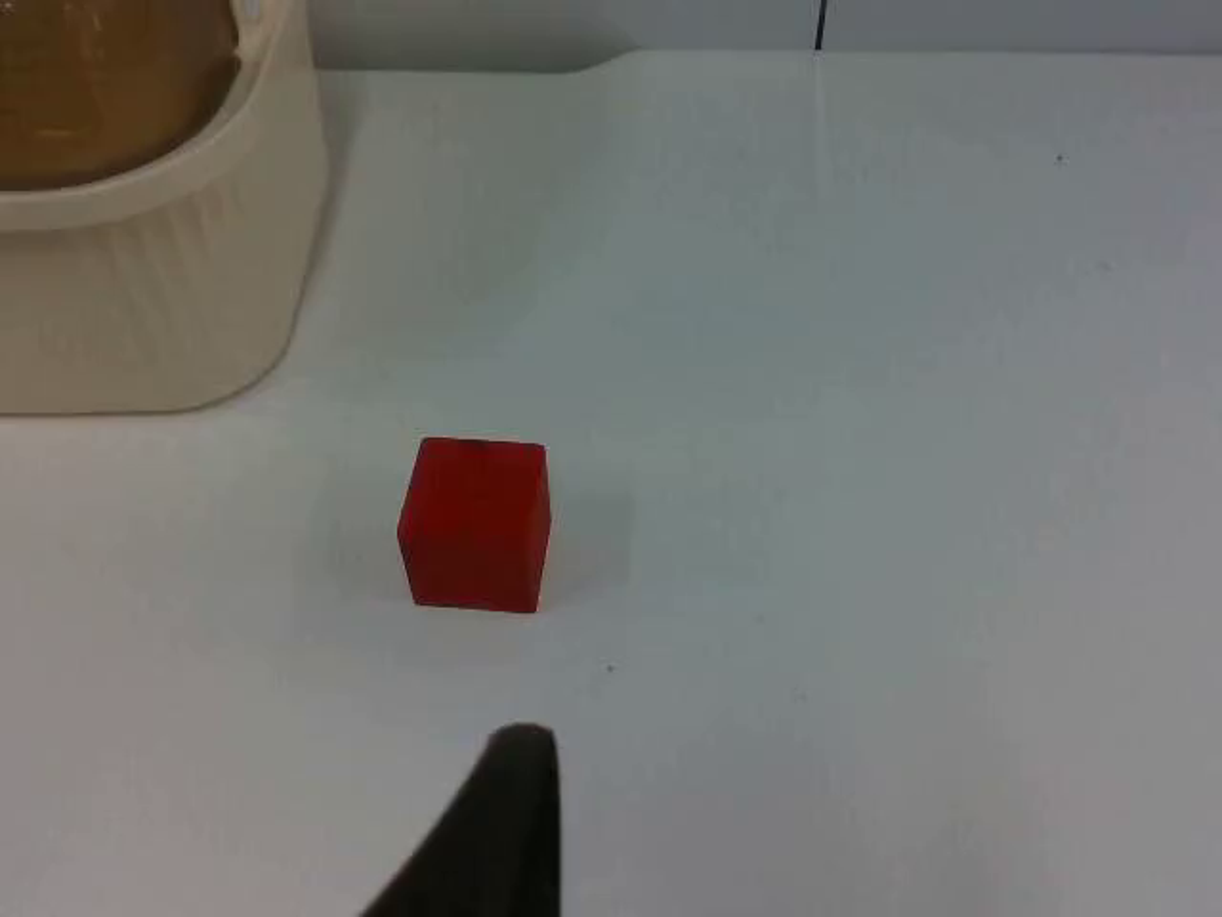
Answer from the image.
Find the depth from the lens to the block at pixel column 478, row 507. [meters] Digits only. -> 0.437
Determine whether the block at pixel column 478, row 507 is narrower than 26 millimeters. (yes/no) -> No.
